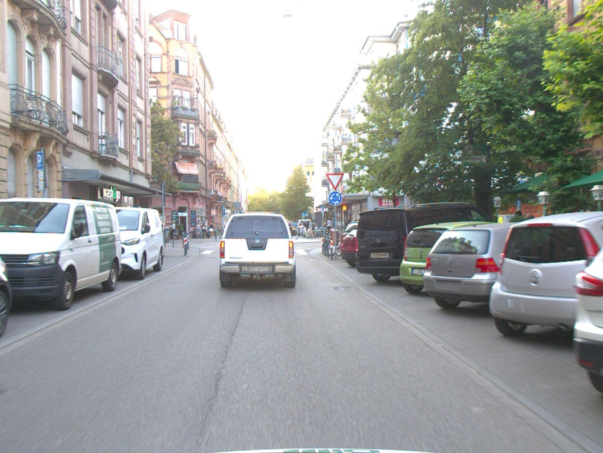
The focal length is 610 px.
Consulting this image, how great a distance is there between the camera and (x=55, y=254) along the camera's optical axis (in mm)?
10238

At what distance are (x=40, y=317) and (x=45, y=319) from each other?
277mm

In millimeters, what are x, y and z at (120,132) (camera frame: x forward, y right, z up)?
(31989, -9510, 4712)

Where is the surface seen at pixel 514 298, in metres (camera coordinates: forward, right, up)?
(7.78, 2.72, -0.88)

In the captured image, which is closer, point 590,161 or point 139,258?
point 139,258

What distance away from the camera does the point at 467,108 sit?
78.2 feet

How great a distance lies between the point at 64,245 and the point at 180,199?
165 feet

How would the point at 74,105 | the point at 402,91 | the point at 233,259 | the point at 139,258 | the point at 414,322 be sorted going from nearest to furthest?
the point at 414,322, the point at 233,259, the point at 139,258, the point at 74,105, the point at 402,91

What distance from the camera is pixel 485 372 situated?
6472 millimetres

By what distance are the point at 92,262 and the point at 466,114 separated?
17.2 metres

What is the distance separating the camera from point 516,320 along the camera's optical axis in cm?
822

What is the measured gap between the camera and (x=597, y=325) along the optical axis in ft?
16.3

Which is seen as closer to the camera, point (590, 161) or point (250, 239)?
point (250, 239)

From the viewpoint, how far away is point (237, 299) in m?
12.6

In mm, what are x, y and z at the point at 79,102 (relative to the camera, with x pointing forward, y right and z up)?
(24593, -8992, 4798)

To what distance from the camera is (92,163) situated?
25.6 m

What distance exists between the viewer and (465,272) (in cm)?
991

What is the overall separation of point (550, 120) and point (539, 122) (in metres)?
0.37

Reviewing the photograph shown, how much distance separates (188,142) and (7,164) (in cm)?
4324

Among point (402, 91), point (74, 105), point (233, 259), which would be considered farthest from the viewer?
point (402, 91)

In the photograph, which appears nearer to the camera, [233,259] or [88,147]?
[233,259]

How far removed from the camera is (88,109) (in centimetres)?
2522

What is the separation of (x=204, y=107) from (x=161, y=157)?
69.5ft
